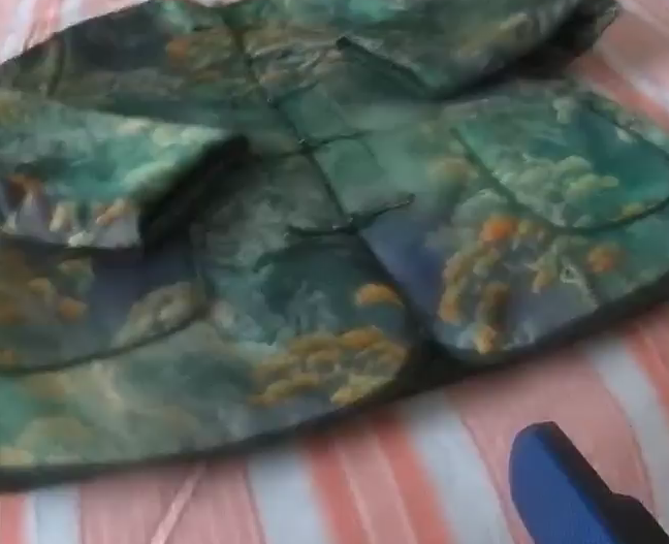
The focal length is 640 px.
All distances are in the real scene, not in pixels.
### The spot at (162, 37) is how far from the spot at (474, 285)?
approximately 0.413 meters

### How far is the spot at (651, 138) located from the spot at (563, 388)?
approximately 0.220 meters

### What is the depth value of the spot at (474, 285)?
approximately 0.321 meters

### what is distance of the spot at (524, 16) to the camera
approximately 0.503 meters

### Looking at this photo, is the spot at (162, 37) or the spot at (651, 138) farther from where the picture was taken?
the spot at (162, 37)

